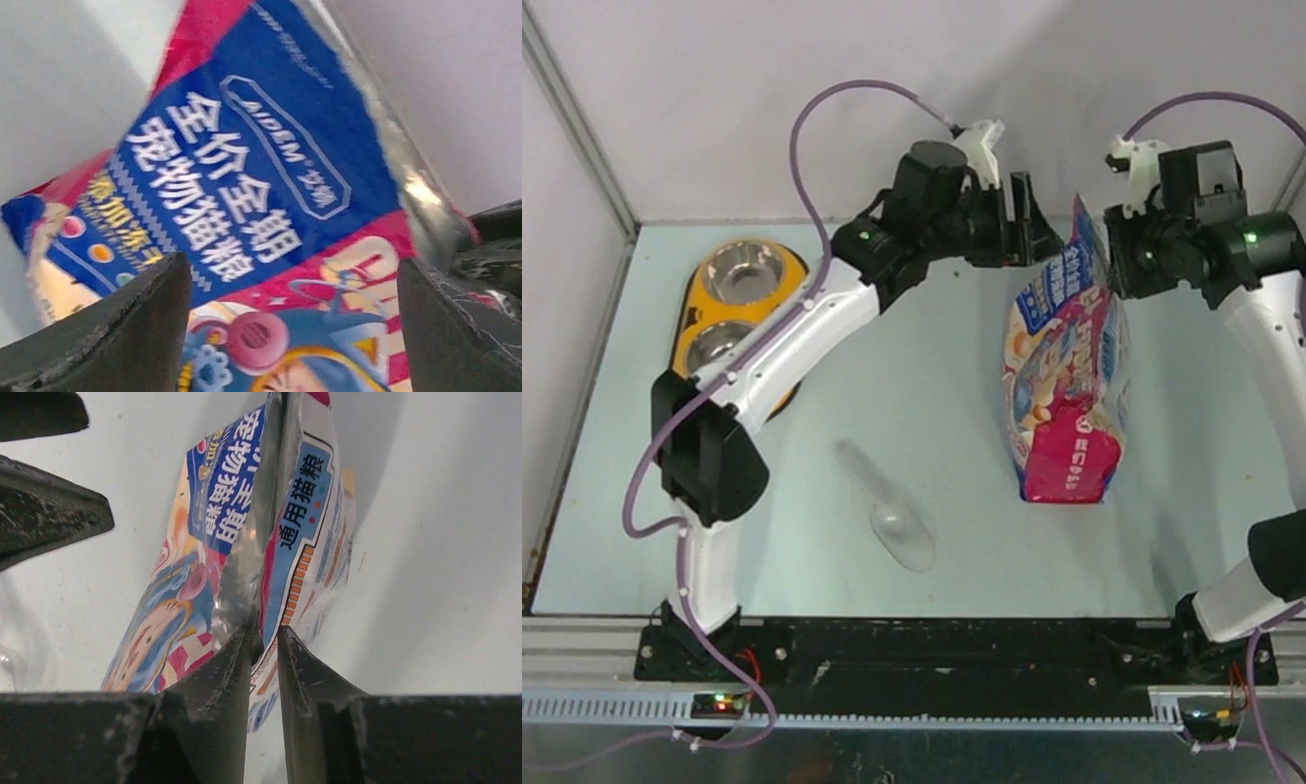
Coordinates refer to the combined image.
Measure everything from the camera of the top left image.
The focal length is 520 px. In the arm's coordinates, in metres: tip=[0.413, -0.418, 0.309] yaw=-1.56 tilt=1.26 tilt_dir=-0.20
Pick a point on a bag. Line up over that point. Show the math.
Bag: pixel (253, 168)
Spot straight below the gripper: (70, 333)
Gap right in the picture ≈ 0.020 m
Gap up in the picture ≈ 0.054 m
Picture right, in the arm's axes = (cos(yaw), sin(yaw)) = (cos(-1.56), sin(-1.56)) = (0.011, -1.000)
Picture up, in the arm's axes = (-sin(yaw), cos(yaw)) = (1.000, 0.011)
Move = gap right × picture right + gap up × picture up = 0.020 × (0.011, -1.000) + 0.054 × (1.000, 0.011) = (0.054, -0.019) m
Goal = tip + move = (0.413, -0.418) + (0.054, -0.019) = (0.467, -0.437) m
Length of the move = √(0.054² + (-0.019)²) = 0.057 m
Lined up already (within 0.02 m)? 0.057 ≥ 0.02, so no
